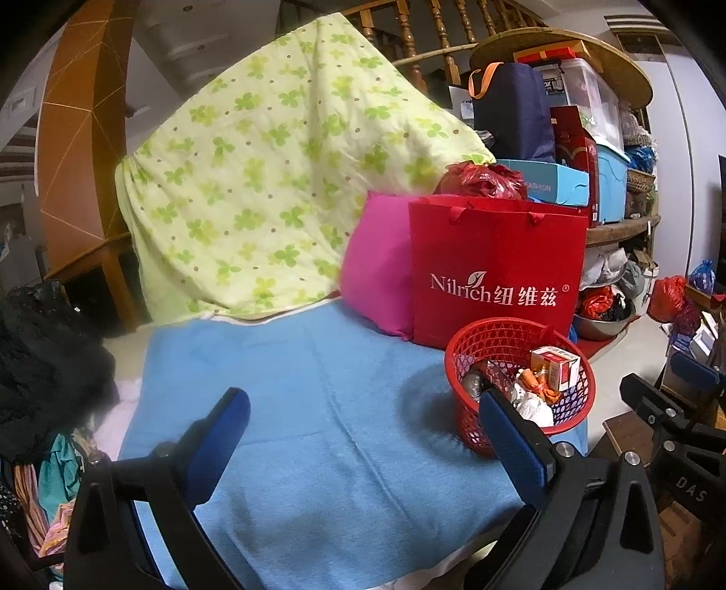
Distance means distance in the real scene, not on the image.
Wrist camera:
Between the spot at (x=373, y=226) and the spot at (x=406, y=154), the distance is 0.258 m.
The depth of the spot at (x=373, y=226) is 0.754 m.
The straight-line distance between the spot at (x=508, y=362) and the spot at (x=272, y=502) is 0.464 m.
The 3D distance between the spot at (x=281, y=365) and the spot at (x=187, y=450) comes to 0.599 m.
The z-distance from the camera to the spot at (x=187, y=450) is 0.065 m.
